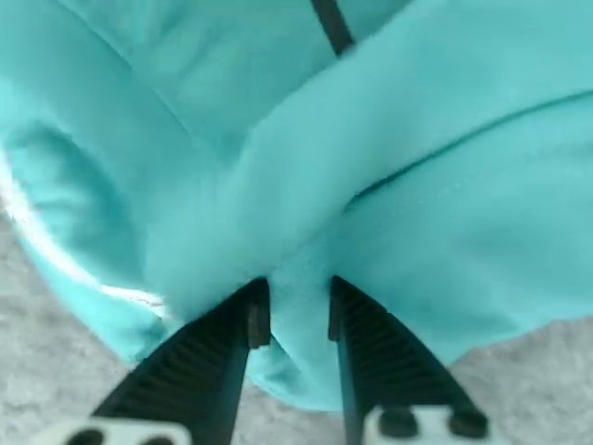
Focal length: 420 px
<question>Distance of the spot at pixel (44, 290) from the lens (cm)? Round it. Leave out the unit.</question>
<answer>13</answer>
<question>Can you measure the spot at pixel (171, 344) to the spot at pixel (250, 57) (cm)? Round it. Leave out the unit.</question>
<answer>7</answer>
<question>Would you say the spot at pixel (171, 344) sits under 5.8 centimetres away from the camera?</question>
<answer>No.</answer>
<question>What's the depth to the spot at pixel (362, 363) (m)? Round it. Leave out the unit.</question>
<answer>0.09</answer>
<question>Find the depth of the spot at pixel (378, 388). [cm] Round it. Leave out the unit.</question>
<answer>9</answer>
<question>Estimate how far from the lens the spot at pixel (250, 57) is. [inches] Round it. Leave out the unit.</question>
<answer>4</answer>
